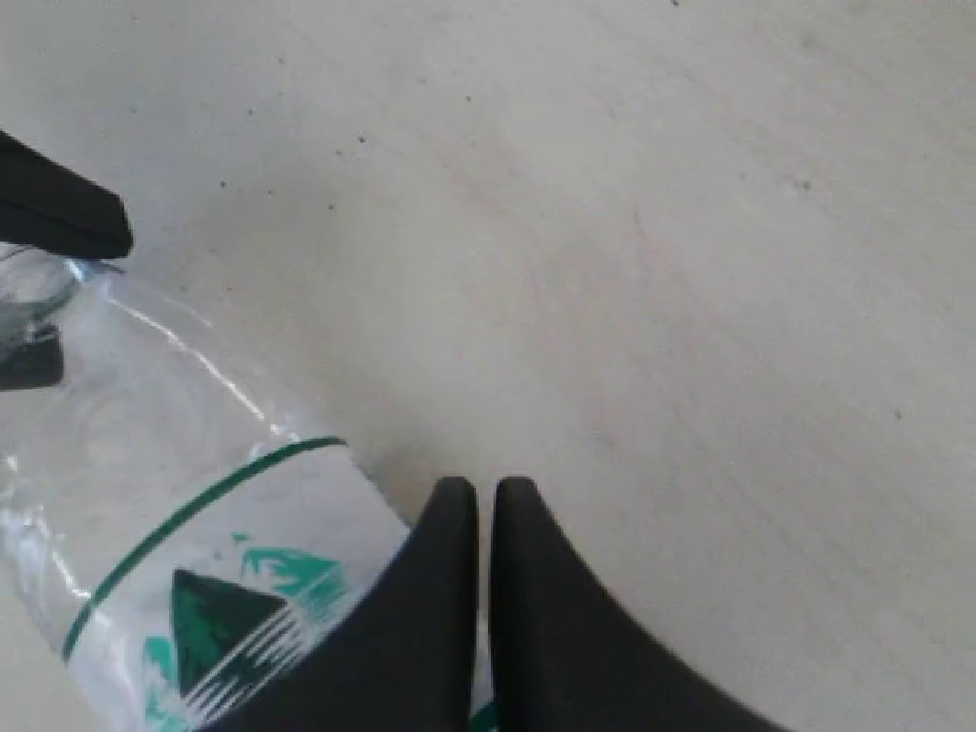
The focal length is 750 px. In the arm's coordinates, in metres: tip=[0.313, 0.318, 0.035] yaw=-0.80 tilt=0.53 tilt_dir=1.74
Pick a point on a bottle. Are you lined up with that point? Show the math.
Bottle: pixel (211, 545)
Spot straight below the gripper: (552, 484)
Offset right in the image ≈ -0.041 m
Offset up in the image ≈ -0.003 m
Image right, in the arm's axes = (cos(yaw), sin(yaw)) = (cos(-0.80), sin(-0.80)) = (0.697, -0.717)
Image up, in the arm's axes = (-sin(yaw), cos(yaw)) = (0.717, 0.697)
Move = offset right × image right + offset up × image up = -0.041 × (0.697, -0.717) + (-0.003) × (0.717, 0.697) = (-0.031, 0.027) m
Goal = tip + move = (0.313, 0.318) + (-0.031, 0.027) = (0.282, 0.345) m
Length of the move = √((-0.031)² + 0.027²) = 0.041 m
Lined up (within 0.02 m)? 0.041 ≥ 0.02, so no
